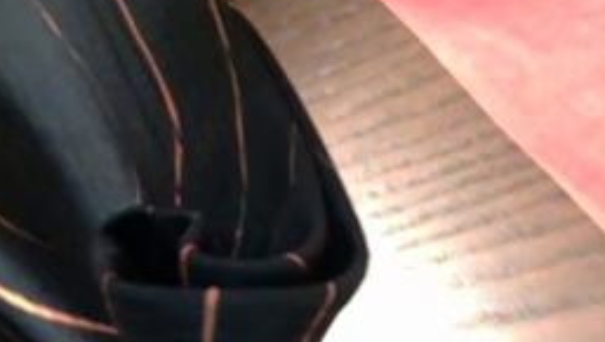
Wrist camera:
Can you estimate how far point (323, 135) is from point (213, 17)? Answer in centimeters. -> My estimate is 4 centimeters.
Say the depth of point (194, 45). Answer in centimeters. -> Roughly 18 centimeters from the viewpoint.
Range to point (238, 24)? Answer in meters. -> 0.18 meters, roughly.
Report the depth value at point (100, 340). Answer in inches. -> 8 inches or so.
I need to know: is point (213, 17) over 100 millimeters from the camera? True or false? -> true
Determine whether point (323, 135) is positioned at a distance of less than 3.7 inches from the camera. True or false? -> false
